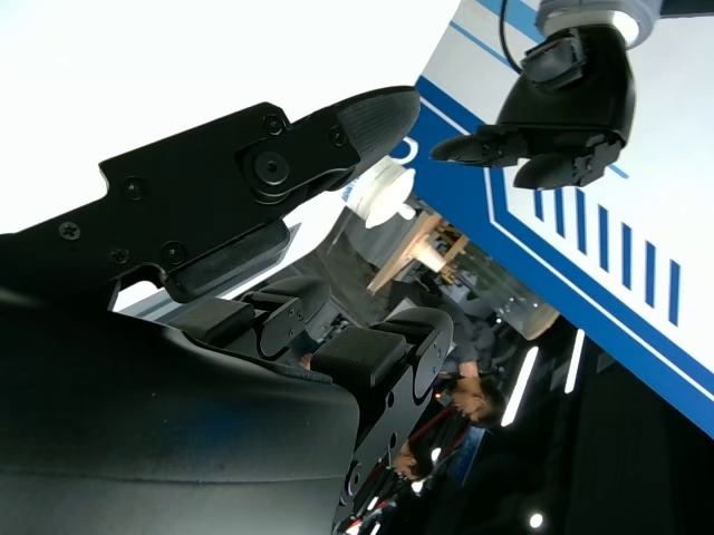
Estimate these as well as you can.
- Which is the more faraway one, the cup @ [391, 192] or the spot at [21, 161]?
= cup @ [391, 192]
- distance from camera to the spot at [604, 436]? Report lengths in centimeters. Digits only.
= 357.0
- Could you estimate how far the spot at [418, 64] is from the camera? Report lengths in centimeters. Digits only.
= 64.7
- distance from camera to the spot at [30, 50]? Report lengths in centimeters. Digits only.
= 21.8
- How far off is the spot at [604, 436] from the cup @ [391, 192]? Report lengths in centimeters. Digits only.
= 389.5
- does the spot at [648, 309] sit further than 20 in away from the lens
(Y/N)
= Y
